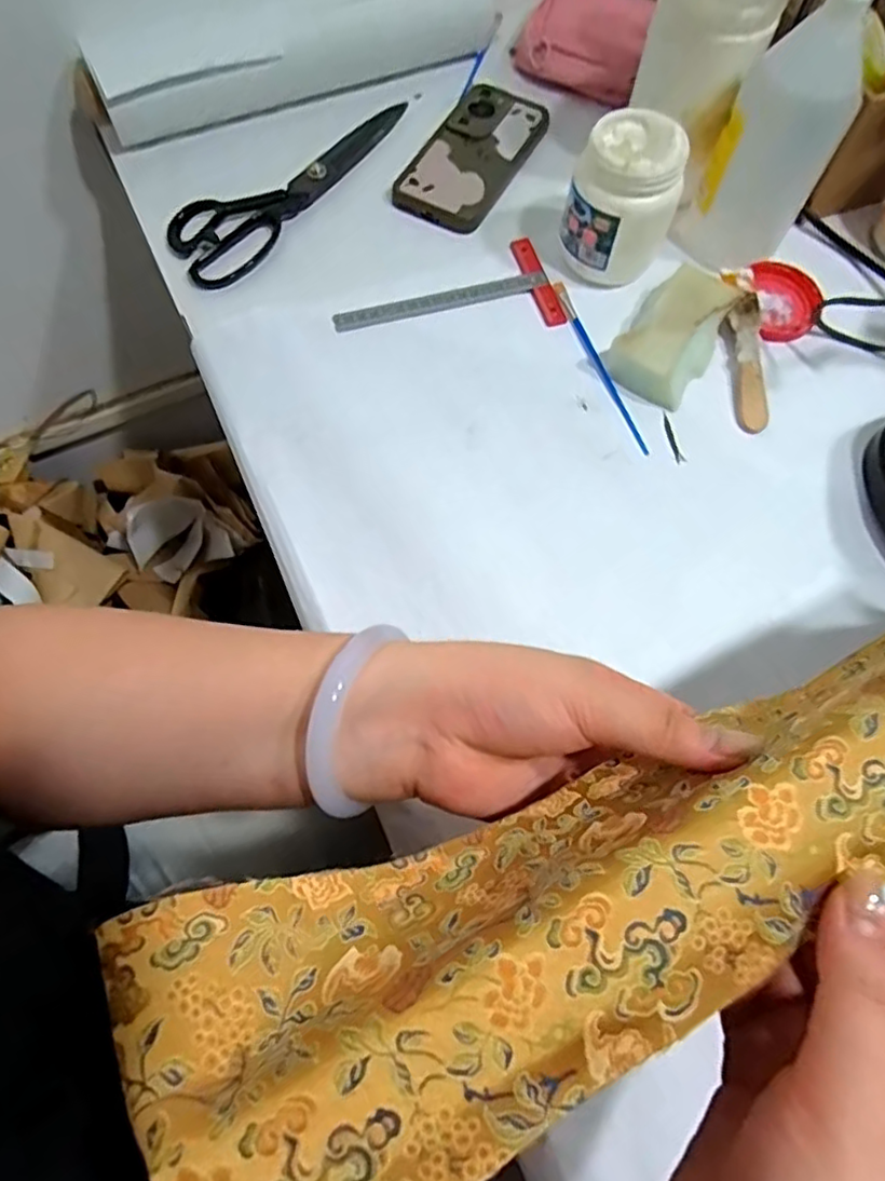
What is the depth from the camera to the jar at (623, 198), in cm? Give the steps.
Edge pixels: (648, 110), (596, 286)
True size across the line of sight ≈ 13.4 cm
Apparent size = √((648 - 596)² + (286 - 110)²) = 184 px
Focal length ≈ 660 px
Depth = focal length × true size / apparent size = 660 × 13.4 / 184 = 48.1 cm
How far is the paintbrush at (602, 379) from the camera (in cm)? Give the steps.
Edge pixels: (554, 283), (644, 456)
True size across the line of sight ≈ 14.5 cm
Apparent size = √((644 - 554)² + (456 - 283)²) = 195 px
Depth = focal length × true size / apparent size = 660 × 14.5 / 195 = 49.1 cm
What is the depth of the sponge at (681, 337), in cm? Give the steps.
Edge pixels: (717, 274), (632, 394)
True size across the line of sight ≈ 10.8 cm
Apparent size = √((717 - 632)² + (394 - 274)²) = 147 px
Depth = focal length × true size / apparent size = 660 × 10.8 / 147 = 48.5 cm
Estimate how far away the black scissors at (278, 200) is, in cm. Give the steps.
Edge pixels: (167, 231), (402, 116)
True size across the line of sight ≈ 21.7 cm
Apparent size = √((402 - 167)² + (231 - 116)²) = 262 px
Depth = focal length × true size / apparent size = 660 × 21.7 / 262 = 54.7 cm
